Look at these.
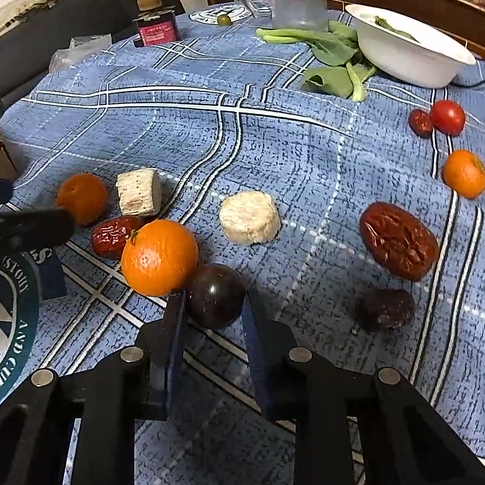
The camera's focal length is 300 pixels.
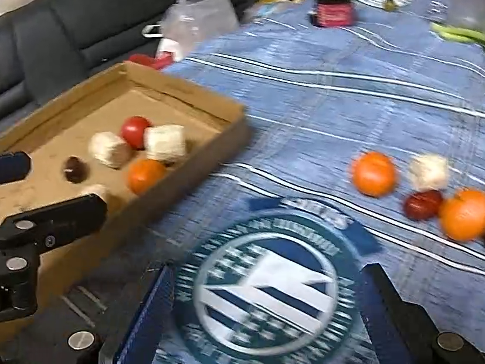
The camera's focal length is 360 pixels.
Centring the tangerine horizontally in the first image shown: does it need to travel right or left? right
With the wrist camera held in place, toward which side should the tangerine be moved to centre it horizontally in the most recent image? left
